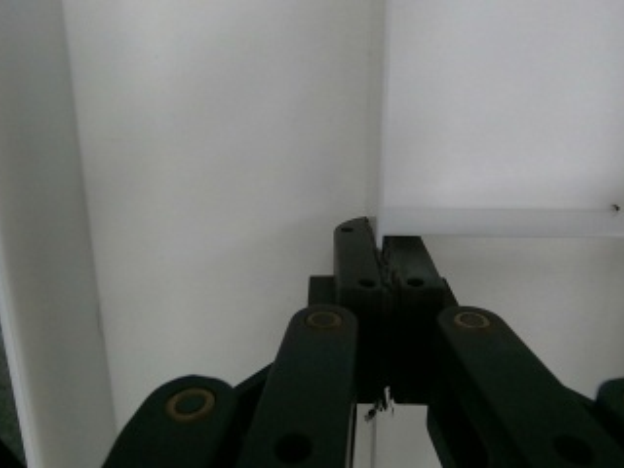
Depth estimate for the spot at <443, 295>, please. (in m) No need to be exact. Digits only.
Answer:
0.08
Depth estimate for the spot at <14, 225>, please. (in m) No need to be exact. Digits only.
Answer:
0.12
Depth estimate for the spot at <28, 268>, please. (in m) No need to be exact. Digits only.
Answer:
0.13
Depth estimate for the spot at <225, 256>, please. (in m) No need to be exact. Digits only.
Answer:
0.18
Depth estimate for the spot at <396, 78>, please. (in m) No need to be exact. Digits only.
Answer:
0.15
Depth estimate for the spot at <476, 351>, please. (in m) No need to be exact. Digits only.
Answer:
0.06
